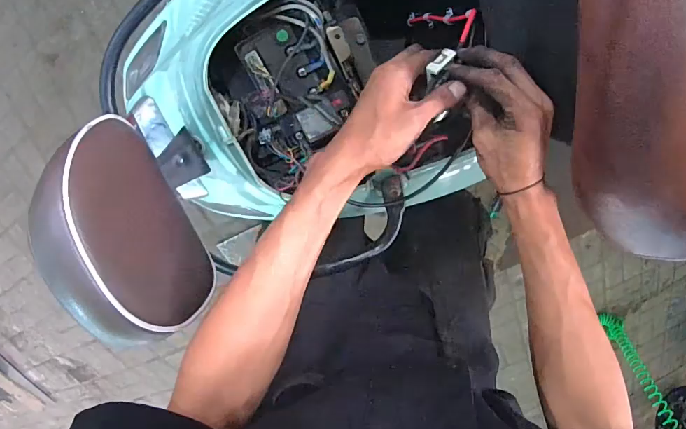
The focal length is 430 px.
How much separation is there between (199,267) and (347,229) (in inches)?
11.11

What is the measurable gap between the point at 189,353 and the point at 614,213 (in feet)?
1.331

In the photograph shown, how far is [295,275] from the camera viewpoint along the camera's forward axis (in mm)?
360

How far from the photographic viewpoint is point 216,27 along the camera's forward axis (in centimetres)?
43.2

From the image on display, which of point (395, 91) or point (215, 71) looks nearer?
point (395, 91)

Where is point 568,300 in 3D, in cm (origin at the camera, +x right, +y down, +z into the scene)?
(19.9, 7.6, 34.2)

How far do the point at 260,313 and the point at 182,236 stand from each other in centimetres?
13.7

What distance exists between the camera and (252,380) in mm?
335

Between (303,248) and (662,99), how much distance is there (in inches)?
12.22

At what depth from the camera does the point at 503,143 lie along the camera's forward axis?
1.178 ft

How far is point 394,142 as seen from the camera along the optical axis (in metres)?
0.357

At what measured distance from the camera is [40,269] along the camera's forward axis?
0.303m

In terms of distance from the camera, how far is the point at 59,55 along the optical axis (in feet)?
3.467

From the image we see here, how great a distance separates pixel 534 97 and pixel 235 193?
1.296 feet

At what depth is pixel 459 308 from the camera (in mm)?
538

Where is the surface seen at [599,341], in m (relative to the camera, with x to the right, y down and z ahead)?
(0.223, 0.111, 0.319)

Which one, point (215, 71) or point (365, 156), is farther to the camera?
point (215, 71)

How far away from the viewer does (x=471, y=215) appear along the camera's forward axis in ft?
2.701

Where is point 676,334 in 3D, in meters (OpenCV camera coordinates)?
(1.883, 0.682, 1.851)

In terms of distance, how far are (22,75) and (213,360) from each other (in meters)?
1.335
